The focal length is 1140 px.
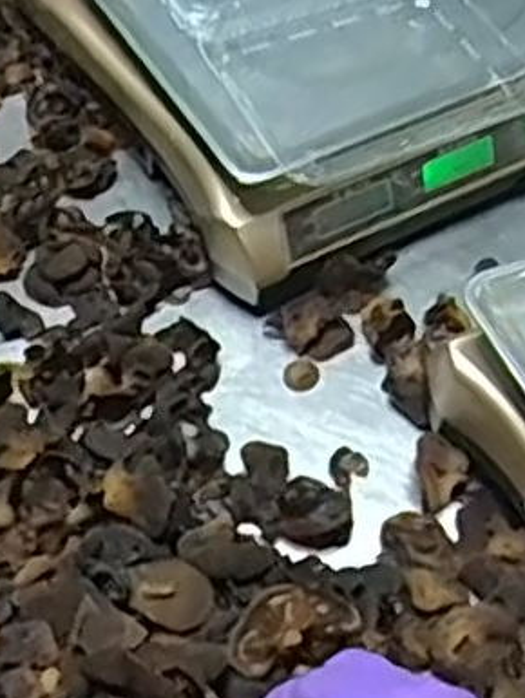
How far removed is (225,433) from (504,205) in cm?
26.2

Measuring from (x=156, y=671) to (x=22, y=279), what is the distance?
279 millimetres

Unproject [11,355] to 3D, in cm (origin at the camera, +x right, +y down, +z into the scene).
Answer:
(-15.0, 0.3, 67.6)

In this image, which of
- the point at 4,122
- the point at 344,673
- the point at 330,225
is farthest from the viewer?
the point at 4,122

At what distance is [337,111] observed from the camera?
27.12 inches

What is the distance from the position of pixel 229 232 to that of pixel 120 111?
0.14m

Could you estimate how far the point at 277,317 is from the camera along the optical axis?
27.43 inches

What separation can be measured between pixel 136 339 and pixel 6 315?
8.5cm

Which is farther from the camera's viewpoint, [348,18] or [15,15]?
[15,15]

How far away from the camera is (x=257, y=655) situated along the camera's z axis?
1.807 ft

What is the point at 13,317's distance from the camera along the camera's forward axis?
689mm

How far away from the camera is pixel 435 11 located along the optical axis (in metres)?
0.71

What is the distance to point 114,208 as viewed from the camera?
2.464 feet

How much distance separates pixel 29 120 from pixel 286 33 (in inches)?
7.96

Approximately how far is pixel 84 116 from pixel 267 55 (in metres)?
0.15

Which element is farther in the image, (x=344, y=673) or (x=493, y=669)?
(x=493, y=669)

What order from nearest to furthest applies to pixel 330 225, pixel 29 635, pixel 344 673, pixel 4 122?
pixel 344 673 < pixel 29 635 < pixel 330 225 < pixel 4 122

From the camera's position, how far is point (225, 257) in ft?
2.24

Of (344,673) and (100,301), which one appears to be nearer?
(344,673)

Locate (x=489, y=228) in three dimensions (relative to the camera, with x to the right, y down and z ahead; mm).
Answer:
(154, -82, 772)

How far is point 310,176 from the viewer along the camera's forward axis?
61.6 cm

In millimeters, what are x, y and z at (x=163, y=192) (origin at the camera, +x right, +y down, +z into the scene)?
(-67, -106, 760)

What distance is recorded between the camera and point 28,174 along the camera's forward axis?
2.456 feet
